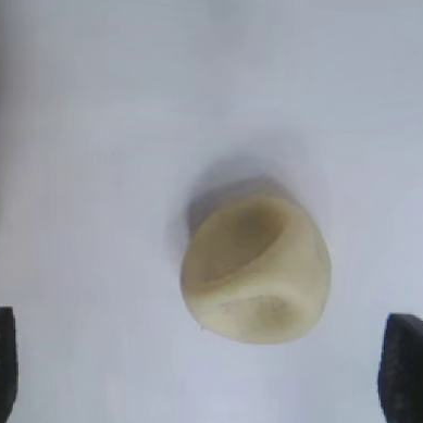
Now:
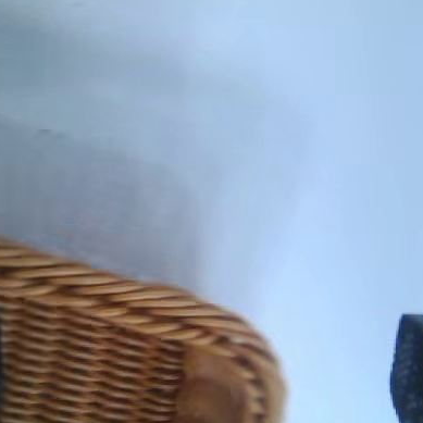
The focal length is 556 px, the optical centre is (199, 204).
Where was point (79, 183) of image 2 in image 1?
out of view
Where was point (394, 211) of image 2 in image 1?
out of view
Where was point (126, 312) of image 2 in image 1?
out of view
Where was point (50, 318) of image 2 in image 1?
out of view
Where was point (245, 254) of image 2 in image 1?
out of view
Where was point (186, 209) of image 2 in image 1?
out of view
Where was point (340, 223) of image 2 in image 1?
out of view
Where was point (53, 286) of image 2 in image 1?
out of view
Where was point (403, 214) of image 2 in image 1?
out of view
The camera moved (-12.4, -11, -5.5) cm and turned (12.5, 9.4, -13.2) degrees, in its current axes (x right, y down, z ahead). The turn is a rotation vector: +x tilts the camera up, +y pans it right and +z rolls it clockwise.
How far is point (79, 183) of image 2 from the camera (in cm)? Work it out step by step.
In image 1: out of view, so can't triangulate
Estimated depth ~ 28.1 cm
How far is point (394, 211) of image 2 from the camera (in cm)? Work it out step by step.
In image 1: out of view, so can't triangulate
Estimated depth ~ 28.2 cm
